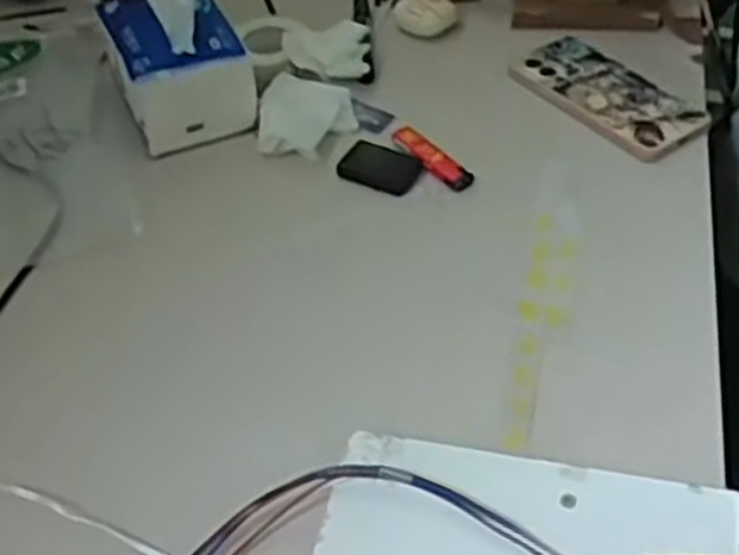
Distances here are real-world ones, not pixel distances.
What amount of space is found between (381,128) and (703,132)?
251mm

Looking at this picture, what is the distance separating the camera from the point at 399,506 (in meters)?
0.486

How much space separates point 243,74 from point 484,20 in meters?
0.257

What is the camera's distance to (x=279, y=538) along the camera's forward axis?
50.0 centimetres

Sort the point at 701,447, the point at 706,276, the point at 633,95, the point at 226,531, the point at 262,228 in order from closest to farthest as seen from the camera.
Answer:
the point at 226,531, the point at 701,447, the point at 706,276, the point at 262,228, the point at 633,95

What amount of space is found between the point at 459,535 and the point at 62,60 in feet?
1.895

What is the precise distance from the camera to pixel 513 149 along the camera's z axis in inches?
28.17

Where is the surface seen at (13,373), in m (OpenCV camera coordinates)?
(-0.225, 0.061, 0.607)

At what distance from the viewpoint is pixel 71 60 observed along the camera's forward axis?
83.9 cm

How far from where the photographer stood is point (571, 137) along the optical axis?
72.8 centimetres

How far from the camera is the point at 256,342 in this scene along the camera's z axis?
2.103ft

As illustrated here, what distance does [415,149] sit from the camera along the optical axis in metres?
0.722

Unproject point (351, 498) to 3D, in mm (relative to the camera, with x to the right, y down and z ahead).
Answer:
(-9, 115, 493)

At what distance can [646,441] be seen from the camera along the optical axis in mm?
551

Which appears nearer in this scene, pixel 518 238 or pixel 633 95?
pixel 518 238

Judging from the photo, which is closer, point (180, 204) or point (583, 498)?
point (583, 498)

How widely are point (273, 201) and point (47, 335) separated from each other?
18.5cm

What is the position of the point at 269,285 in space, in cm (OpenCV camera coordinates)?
(-7.0, 0.5, 66.3)

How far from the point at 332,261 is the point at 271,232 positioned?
5.2cm

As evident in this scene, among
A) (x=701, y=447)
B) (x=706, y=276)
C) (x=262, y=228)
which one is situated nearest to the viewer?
(x=701, y=447)

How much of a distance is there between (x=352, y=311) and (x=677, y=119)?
0.985ft

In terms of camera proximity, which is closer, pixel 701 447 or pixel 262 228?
pixel 701 447

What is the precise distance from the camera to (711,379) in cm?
57.5
